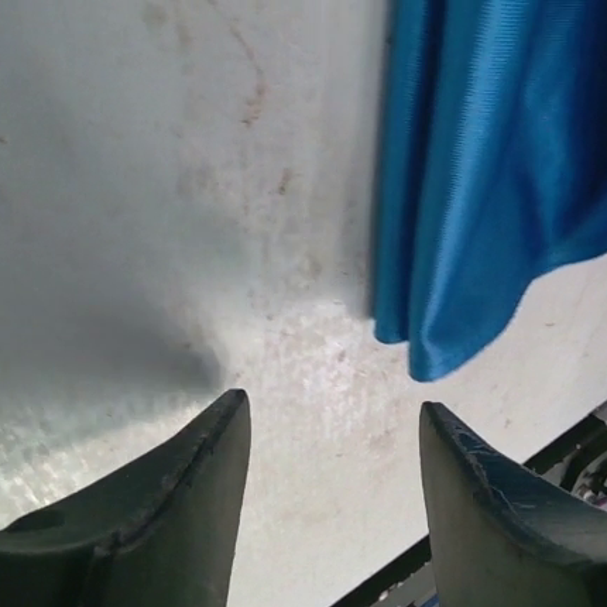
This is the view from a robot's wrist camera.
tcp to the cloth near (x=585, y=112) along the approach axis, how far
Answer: ~8.4 cm
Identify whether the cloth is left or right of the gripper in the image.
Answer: right
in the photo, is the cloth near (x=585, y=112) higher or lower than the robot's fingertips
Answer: higher
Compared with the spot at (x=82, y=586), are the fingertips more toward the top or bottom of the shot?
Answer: top
